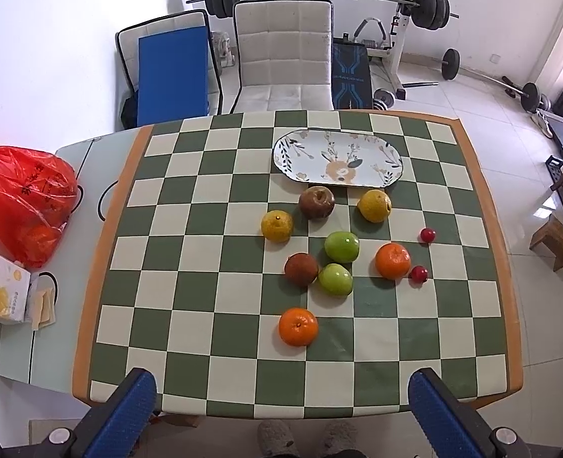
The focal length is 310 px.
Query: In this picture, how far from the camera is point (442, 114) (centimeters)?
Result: About 189.0 cm
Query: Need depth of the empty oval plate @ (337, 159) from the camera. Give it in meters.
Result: About 0.667 m
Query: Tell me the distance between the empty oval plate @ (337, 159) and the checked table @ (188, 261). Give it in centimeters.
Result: About 38.2 cm
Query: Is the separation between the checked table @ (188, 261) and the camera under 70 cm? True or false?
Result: True
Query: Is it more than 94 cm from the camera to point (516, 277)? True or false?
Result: True
